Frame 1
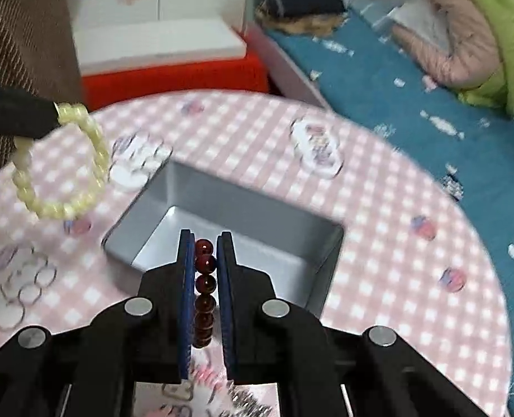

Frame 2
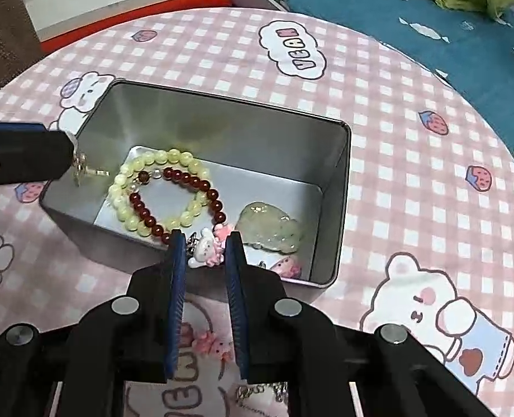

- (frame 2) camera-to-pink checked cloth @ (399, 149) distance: 26.1 cm
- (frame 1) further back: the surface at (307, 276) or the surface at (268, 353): the surface at (307, 276)
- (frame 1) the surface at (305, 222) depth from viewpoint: 25.2 cm
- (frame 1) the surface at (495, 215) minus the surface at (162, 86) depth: -32.1 cm
